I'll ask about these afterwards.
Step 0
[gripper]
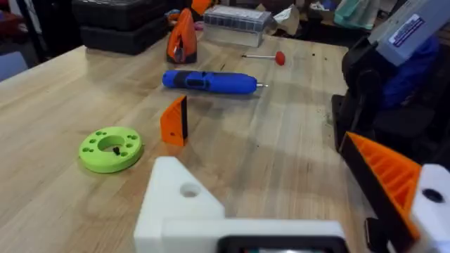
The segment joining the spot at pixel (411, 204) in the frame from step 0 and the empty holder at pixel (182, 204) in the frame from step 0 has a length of 12 cm.
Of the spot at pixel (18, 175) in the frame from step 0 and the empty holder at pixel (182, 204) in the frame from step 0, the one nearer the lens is the empty holder at pixel (182, 204) in the frame from step 0.
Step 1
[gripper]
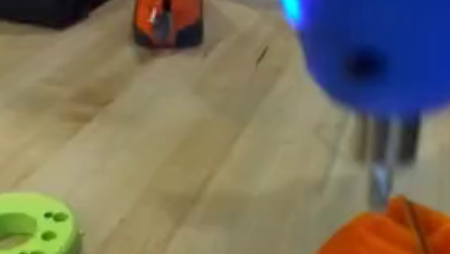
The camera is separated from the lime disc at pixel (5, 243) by 40 cm.
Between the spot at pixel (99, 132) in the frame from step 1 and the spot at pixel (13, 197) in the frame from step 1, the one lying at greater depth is the spot at pixel (99, 132) in the frame from step 1.
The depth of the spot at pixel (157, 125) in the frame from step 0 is 46 cm.
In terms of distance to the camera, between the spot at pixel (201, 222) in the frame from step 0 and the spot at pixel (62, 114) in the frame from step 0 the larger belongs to the spot at pixel (62, 114) in the frame from step 0.
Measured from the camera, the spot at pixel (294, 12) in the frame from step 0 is 156 cm away.
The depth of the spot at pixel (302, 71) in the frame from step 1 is 66 cm.
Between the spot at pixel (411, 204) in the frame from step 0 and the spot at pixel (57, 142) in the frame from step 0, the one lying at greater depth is the spot at pixel (57, 142) in the frame from step 0.
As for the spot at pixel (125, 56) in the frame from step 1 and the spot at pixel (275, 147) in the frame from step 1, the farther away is the spot at pixel (125, 56) in the frame from step 1.
